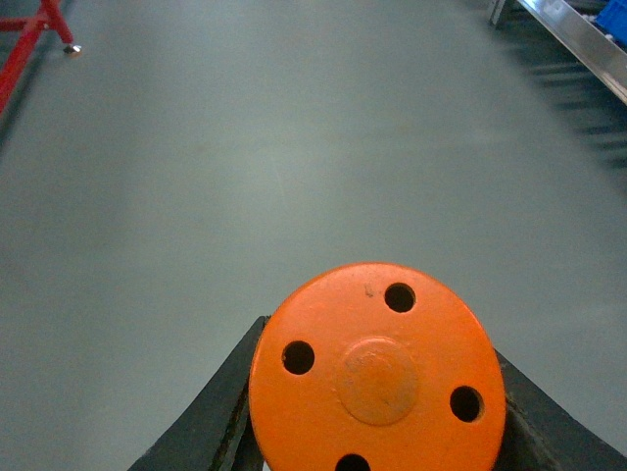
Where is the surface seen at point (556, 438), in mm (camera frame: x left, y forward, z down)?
(-40, 66, 33)

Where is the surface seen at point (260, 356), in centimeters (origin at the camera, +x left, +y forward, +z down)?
(1.1, 7.0, 2.0)

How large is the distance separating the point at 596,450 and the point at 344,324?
0.150 ft

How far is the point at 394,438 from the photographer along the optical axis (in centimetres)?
6.5

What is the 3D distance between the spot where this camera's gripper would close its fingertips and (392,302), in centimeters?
2.7

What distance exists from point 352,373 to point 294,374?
10 millimetres

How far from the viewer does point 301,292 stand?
0.076 m

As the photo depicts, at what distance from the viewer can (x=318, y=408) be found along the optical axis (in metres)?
0.067

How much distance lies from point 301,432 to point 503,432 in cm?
3.8

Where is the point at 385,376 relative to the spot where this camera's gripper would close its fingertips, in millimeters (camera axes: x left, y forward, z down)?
(-2, -33, 0)

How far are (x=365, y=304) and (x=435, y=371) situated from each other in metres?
0.017

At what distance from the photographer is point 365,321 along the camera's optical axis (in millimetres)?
72

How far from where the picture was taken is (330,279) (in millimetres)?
76

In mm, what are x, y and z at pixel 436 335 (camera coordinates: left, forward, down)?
(-21, 71, 17)

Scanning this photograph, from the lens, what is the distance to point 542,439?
0.230 ft

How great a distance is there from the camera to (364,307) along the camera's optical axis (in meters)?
0.073

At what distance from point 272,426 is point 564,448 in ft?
0.159

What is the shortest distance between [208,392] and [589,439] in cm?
6.4

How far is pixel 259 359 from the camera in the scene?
0.070 meters

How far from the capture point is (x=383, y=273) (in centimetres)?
7.5
